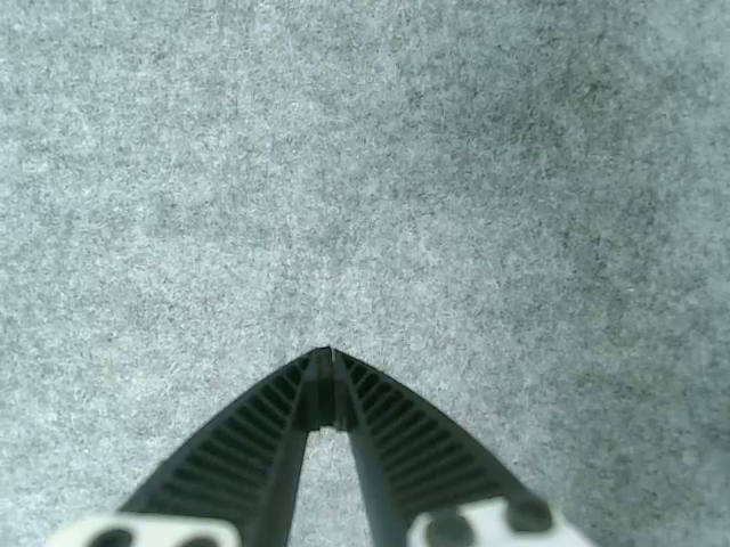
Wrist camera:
### Depth reading at the spot at (376,446)? Use cm. Don't use digits.
Ten centimetres

### Quick one: depth of the spot at (220,482)? Use cm. Don't use digits.
Nine centimetres

### What is the true 3D distance from the spot at (259,147) to the spot at (376,446)? Use cm. Don't use digits.
Fifteen centimetres

### how far apart the spot at (208,390) and the spot at (595,432)
Use cm. Don't use digits.
Eighteen centimetres

### Please compute the straight-line distance between the spot at (220,482) and the spot at (149,120). Use cm. Don't use digits.
Seventeen centimetres

### So how far away from us is the spot at (149,120) in this picture? Use cm. Don't use digits.
Twenty-one centimetres

### What distance is the spot at (595,432) from the camera at? Use cm. Don't use digits.
Twenty-four centimetres

